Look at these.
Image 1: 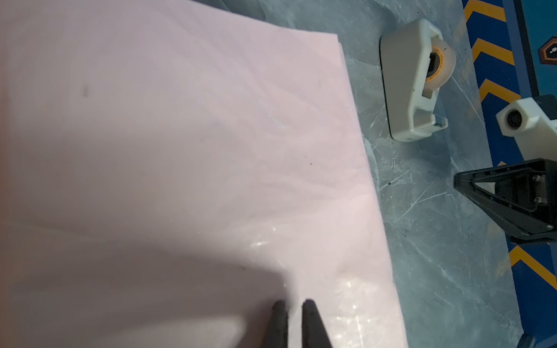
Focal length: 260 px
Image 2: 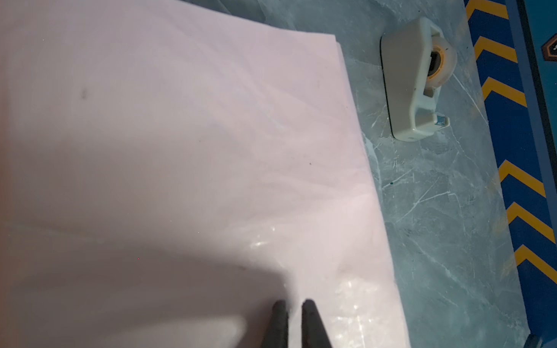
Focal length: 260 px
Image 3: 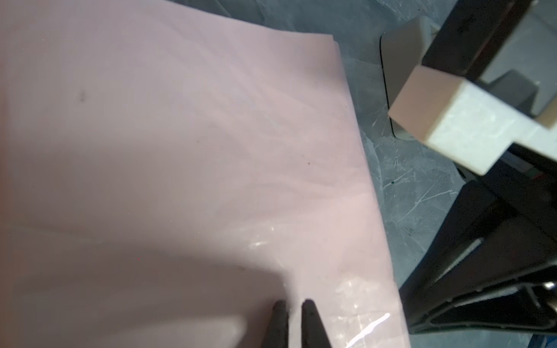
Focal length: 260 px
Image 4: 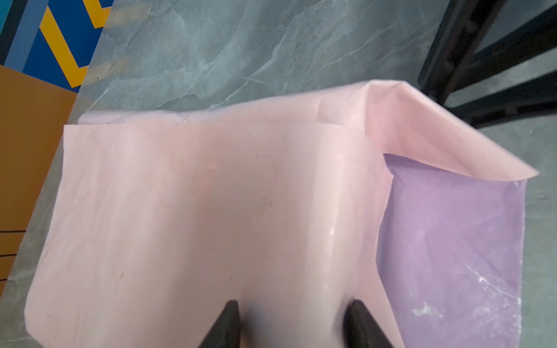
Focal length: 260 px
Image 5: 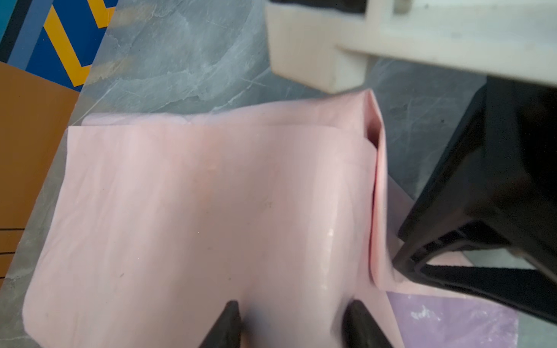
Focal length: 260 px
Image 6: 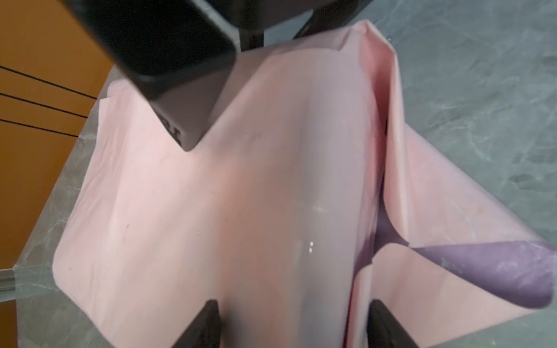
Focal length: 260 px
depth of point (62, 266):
175 millimetres.
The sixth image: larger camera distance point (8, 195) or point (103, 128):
Point (8, 195).
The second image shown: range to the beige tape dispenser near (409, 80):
263 millimetres.
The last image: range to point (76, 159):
413 millimetres.
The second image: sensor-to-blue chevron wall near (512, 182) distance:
491 millimetres.
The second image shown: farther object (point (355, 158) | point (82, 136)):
Point (355, 158).
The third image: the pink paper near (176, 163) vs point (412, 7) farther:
Point (412, 7).
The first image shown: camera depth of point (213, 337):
81 millimetres.
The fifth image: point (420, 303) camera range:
132 millimetres.
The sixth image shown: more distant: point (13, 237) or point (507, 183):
Point (13, 237).
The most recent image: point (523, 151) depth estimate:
106 millimetres.
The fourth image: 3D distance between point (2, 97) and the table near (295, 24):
367 millimetres.
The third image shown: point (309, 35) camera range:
125 millimetres.
